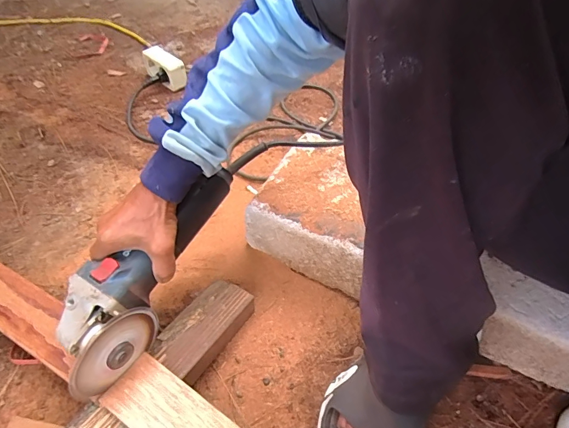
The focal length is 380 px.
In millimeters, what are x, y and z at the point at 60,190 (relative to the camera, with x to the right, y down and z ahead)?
(-393, -37, 673)

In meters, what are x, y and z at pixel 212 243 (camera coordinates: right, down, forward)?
(-0.111, 0.047, 0.586)

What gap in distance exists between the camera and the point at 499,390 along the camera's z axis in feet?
1.54

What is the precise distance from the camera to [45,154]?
73.0cm

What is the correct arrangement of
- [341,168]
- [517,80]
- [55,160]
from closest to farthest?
[517,80]
[341,168]
[55,160]

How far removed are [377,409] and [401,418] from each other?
25 mm

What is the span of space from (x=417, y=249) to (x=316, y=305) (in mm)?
303

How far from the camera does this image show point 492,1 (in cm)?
14.3

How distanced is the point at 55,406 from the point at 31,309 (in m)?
0.12

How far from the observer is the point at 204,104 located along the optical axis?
1.239 ft

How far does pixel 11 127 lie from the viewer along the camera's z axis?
77.3 cm

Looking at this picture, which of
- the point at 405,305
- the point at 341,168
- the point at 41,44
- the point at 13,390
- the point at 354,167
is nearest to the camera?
the point at 354,167

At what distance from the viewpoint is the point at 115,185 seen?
0.68 metres

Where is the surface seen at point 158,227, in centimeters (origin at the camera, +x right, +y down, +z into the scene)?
(-12.8, 1.6, 38.9)

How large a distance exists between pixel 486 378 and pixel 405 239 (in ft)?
1.18

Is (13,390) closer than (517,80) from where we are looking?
No

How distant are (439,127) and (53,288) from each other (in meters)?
0.56

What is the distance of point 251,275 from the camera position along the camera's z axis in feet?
1.78

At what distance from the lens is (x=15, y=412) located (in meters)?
0.42

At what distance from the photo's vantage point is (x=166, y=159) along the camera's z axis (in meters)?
0.39

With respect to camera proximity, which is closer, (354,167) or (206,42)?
(354,167)

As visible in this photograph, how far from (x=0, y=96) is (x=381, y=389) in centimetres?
94.1

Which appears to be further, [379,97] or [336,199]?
[336,199]
